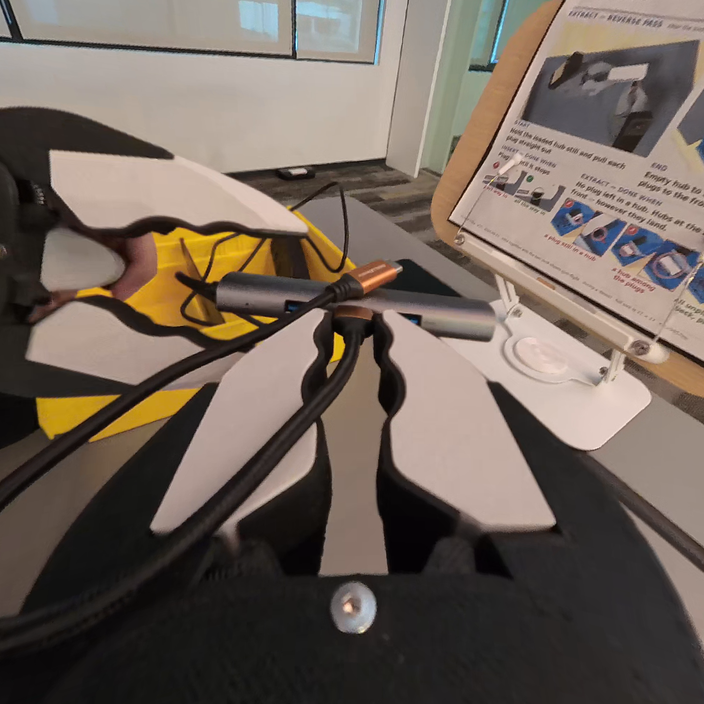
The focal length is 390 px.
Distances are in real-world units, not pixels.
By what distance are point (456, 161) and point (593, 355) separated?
0.30 m

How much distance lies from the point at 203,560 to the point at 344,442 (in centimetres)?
31.5

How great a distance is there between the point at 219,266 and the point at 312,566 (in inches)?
14.58

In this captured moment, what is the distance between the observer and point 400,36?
2.89 meters

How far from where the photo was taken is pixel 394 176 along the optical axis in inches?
129.47

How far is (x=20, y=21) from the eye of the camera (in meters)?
1.86

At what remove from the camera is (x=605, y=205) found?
1.033ft

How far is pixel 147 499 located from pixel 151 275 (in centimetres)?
15.9

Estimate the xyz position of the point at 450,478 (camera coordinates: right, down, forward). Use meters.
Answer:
(0.018, 0.023, 0.072)

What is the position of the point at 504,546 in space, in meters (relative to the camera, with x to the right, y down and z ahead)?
(0.024, 0.030, 0.062)

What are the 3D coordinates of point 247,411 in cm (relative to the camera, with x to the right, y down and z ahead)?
(-2.3, 1.3, 8.8)

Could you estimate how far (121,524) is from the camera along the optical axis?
0.07m

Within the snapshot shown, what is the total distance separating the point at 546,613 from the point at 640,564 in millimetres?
21

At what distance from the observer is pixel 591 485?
0.07 meters

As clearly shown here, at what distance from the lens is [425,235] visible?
243.2 cm

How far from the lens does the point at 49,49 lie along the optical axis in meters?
1.94

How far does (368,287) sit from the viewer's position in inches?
5.98
